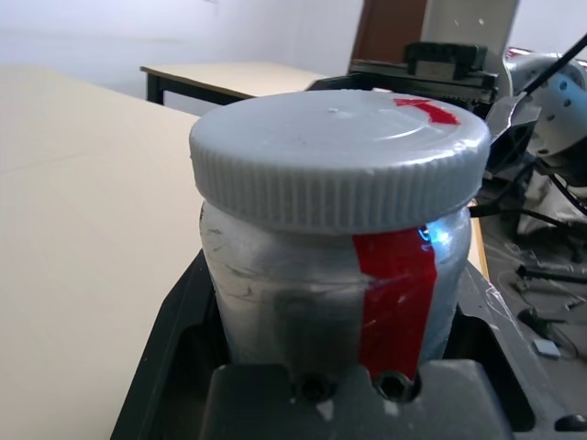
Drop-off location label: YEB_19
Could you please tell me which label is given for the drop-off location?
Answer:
YEB_19
Guess how far point (x=433, y=424) is from the lens. (in inches) A rough figure will do.
Answer:
2 in
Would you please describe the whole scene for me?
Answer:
A silvery container with a ridged screw top sits close to the camera, with dark gripper parts around its base. A pale tabletop fills the left side, and another table stands further back near a light wall. On the right there is some equipment, with cables and small items scattered on the grey floor.
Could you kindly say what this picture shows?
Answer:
It shows a close-up of a silvery jar-like container at a black gripper, in a room with pale-topped tables.
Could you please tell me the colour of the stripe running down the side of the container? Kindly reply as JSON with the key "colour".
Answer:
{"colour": "red"}
Depth check: is point (x=505, y=37) in front of point (x=244, y=346) from the camera's point of view?
Answer:
No
Work out how far the grey screw cap at (x=339, y=156) is from the camera's viewpoint. (in inches) A rough figure will do.
Answer:
2 in
